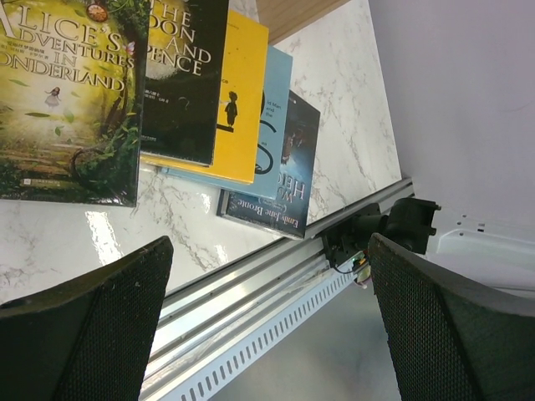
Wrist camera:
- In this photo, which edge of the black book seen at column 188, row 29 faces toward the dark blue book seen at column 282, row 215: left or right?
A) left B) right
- B
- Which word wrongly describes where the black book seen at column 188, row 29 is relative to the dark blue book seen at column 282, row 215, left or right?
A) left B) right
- B
